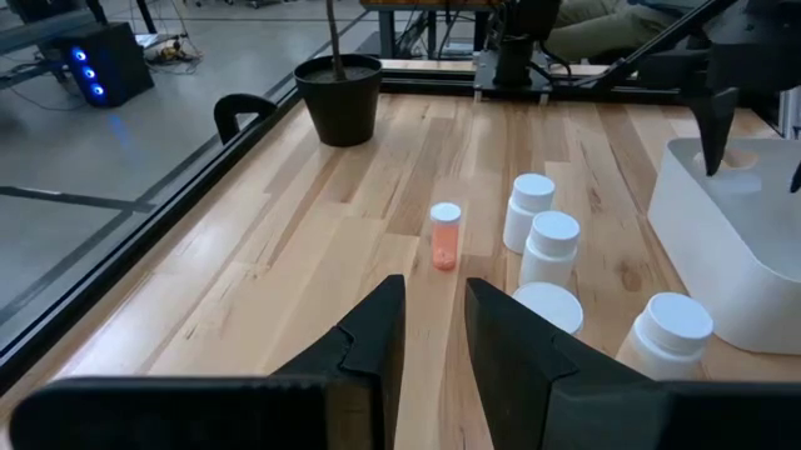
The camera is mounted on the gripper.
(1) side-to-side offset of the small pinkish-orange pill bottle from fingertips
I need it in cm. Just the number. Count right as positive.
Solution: 2.5
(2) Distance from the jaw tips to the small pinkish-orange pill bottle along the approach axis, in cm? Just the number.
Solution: 23.5
